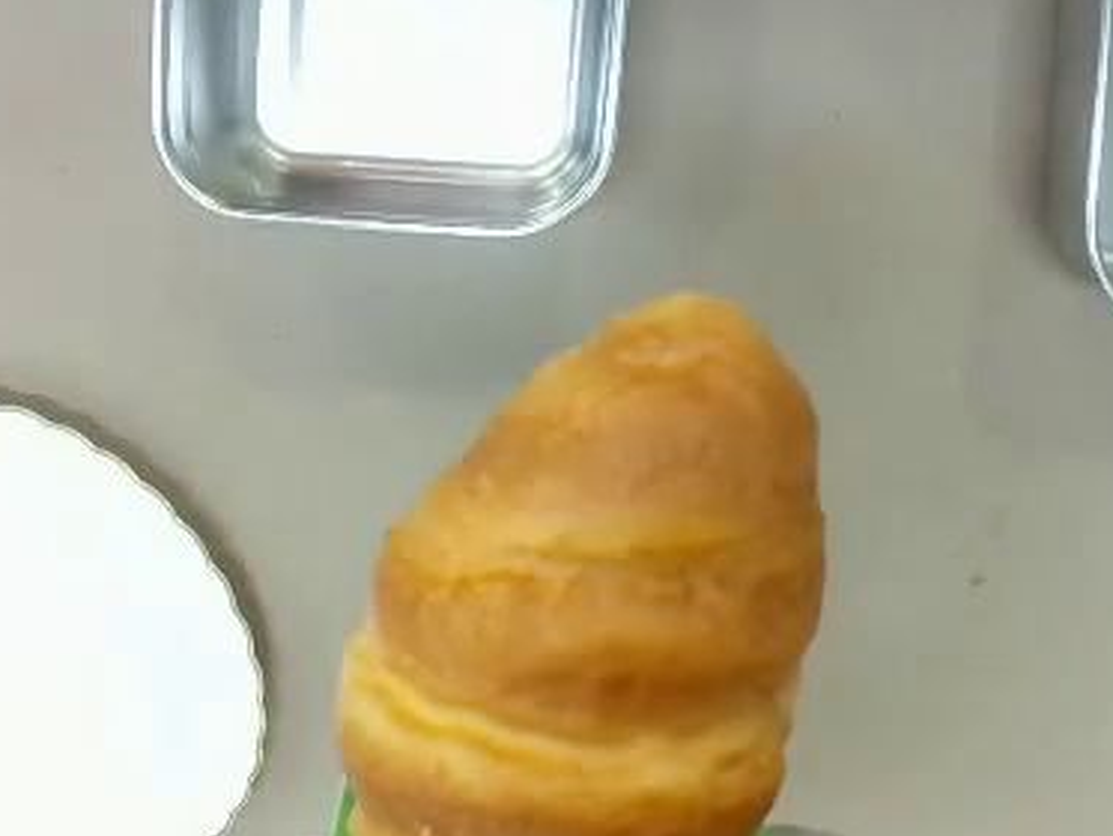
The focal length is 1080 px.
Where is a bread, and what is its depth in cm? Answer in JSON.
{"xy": [568, 679], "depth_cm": 9.4}
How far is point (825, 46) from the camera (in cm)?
30.7
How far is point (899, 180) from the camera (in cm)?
32.0
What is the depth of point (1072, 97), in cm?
27.8
